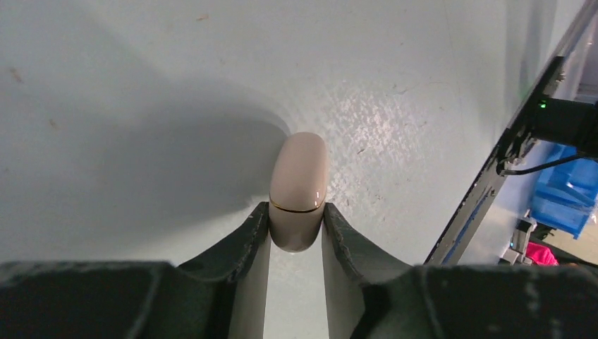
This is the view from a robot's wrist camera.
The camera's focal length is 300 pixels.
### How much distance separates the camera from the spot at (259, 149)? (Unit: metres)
0.145 m

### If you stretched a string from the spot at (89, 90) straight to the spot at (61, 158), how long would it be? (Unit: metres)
0.023 m

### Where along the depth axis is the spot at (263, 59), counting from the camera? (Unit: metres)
0.129 m

